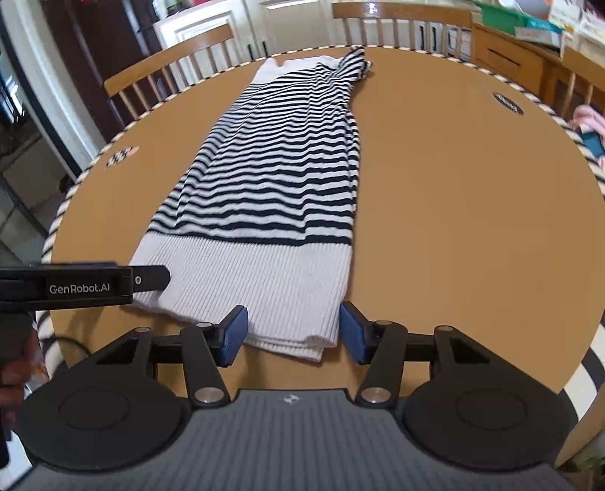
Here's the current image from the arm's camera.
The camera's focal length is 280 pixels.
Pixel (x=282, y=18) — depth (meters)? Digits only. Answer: 0.990
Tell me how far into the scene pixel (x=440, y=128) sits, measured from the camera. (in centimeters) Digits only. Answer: 29.3
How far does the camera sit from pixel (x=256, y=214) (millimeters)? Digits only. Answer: 236
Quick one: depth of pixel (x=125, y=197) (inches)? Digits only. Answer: 13.0
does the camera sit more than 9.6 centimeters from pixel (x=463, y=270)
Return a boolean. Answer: True
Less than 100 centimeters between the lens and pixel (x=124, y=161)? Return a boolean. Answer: True
